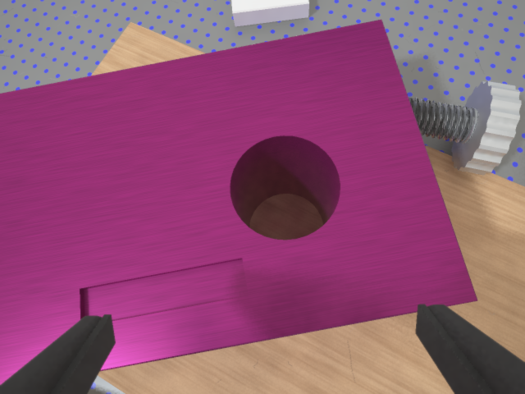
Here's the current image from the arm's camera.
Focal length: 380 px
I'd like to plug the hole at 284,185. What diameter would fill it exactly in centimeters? 4
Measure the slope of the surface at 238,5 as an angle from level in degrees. 0
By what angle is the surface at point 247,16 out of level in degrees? 90
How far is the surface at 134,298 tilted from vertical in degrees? 90
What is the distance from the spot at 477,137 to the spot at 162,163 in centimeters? 15
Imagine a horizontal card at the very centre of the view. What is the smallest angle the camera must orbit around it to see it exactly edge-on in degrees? 72
